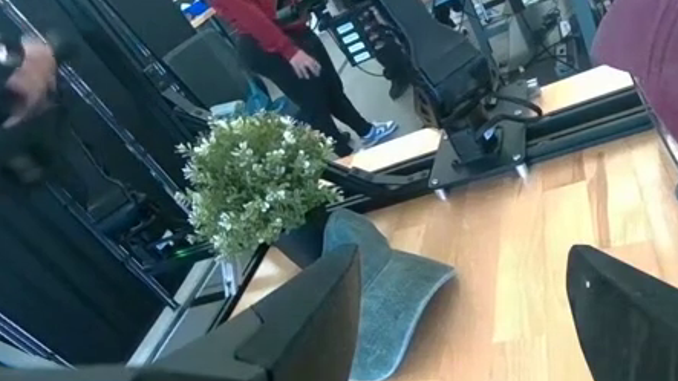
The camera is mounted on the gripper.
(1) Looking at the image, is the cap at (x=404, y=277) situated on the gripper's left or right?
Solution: Left
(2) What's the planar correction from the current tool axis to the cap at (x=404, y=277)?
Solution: 1.7 cm left, 18.3 cm down
